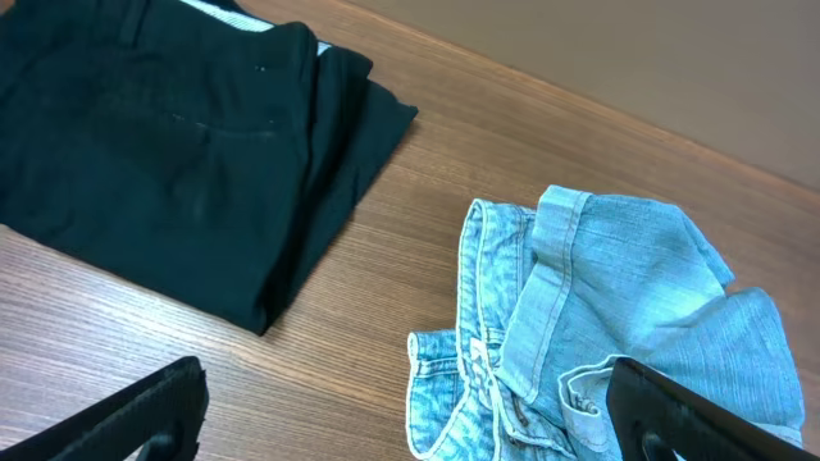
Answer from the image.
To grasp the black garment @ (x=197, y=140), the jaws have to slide left.
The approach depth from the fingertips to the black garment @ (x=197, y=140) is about 0.25 metres.
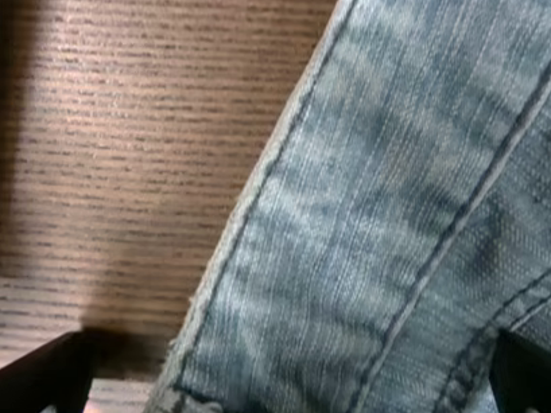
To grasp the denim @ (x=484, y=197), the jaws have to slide right.
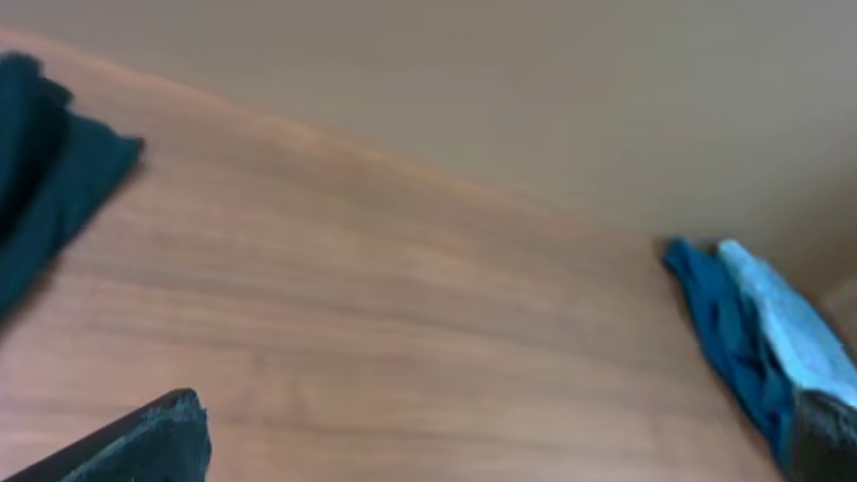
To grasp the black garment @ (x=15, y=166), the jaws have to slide left.
